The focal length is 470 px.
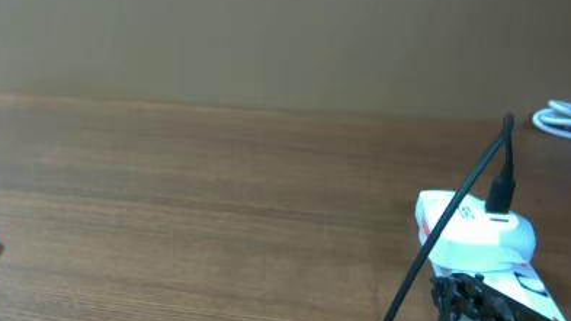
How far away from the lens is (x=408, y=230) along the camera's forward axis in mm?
437

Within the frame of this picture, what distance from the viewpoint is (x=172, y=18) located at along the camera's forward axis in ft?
1.91

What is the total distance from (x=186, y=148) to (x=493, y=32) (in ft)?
1.29

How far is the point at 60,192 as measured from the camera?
0.43 m

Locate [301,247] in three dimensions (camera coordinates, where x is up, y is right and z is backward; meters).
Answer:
(-0.071, 0.011, -0.402)

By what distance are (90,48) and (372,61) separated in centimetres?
37.3

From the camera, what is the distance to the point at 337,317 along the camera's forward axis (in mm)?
342

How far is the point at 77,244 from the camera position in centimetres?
37.3

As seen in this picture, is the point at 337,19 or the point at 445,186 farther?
the point at 337,19

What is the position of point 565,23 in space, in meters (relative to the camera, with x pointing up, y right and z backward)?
(0.163, 0.327, -0.596)

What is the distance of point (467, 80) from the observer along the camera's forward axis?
63.0 centimetres

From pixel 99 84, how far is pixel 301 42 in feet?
0.93

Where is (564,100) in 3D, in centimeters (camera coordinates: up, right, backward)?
(7.7, 34.8, -64.6)

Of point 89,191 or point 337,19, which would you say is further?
point 337,19

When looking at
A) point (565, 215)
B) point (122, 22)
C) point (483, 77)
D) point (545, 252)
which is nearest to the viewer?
point (545, 252)

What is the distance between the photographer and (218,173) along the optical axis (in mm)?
490

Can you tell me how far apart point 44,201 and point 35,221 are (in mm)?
31

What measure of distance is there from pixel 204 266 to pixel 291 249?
74mm

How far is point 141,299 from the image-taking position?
1.094 ft

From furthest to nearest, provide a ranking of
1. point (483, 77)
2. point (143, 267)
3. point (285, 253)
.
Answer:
point (483, 77), point (285, 253), point (143, 267)

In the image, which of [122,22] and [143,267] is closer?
[143,267]

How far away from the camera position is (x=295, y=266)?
1.253 ft

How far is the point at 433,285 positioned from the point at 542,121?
37.4 cm
